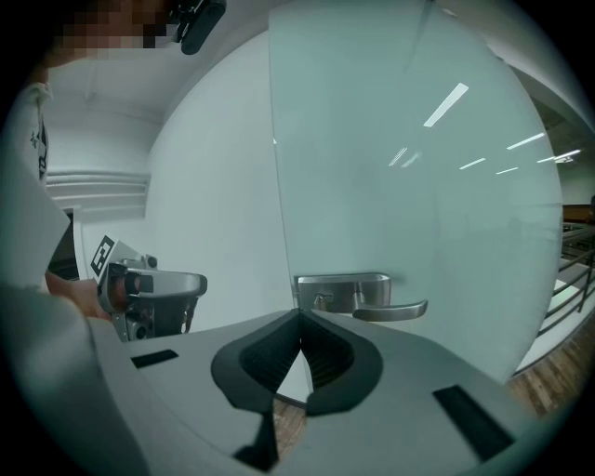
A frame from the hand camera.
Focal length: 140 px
The door lock located at (325, 291) and the surface at (363, 114) are 34.6 cm apart.
Out of the lever handle located at (390, 310) and the door lock located at (325, 291), the one further from the camera is the door lock.
Measured from the camera, the surface at (370, 278) is 22.5 cm away.
